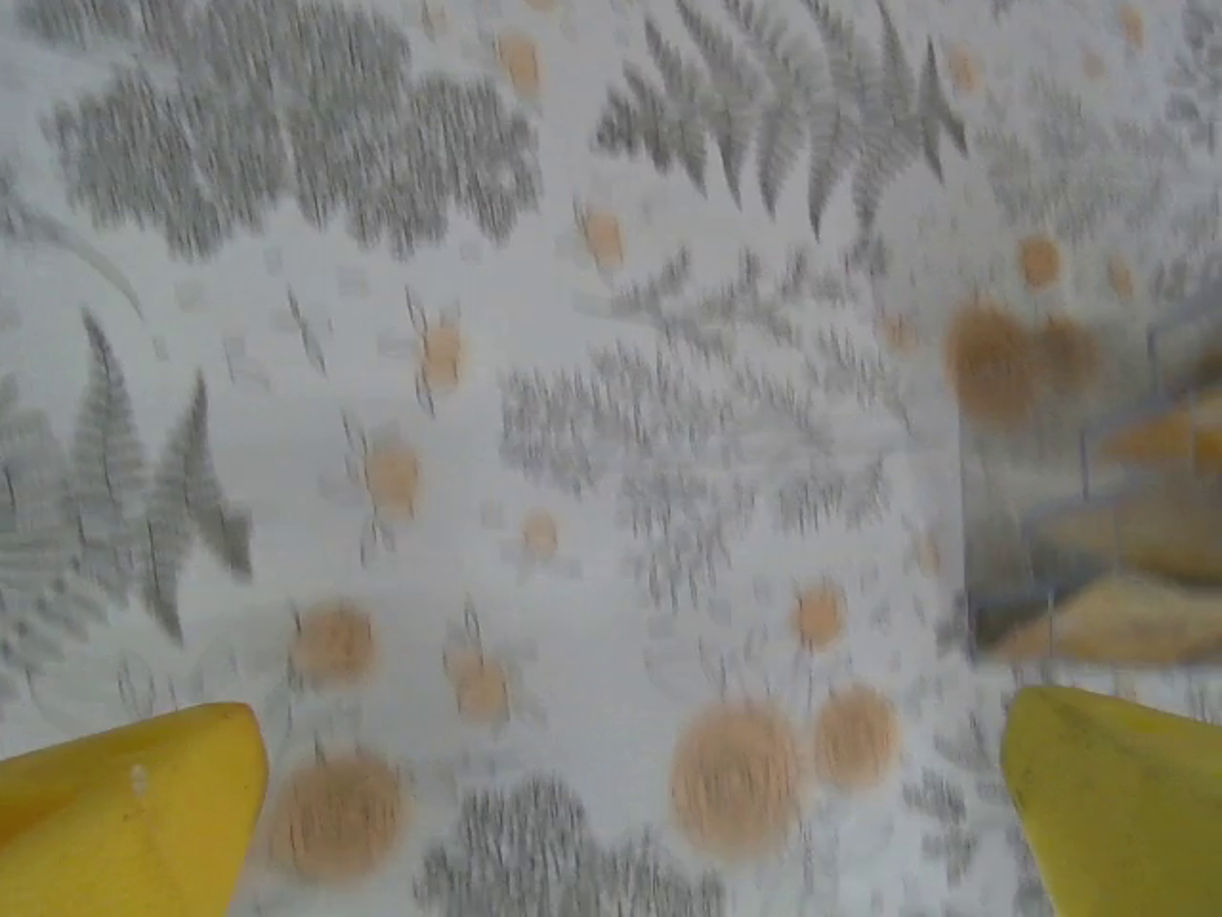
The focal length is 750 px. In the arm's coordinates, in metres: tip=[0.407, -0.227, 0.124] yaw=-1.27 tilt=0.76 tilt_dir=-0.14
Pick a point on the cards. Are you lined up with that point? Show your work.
Cards: at (1127, 554)
Where the gripper would land if it went straight down: (473, 679)
Error right in the image ≈ 0.173 m
Error up in the image ≈ 0.031 m
Image right, in the arm's axes = (cos(yaw), sin(yaw)) = (cos(-1.27), sin(-1.27)) = (0.296, -0.955)
Image up, in the arm's axes = (-sin(yaw), cos(yaw)) = (0.955, 0.296)
Move = error right · image right + error up · image up = 0.173 · (0.296, -0.955) + 0.031 · (0.955, 0.296) = (0.081, -0.156) m
New position = tip + move = (0.407, -0.227) + (0.081, -0.156) = (0.488, -0.383) m
Length of the move = √(0.081² + (-0.156)²) = 0.176 m
Lined up (within 0.02 m)? 0.176 ≥ 0.02, so no
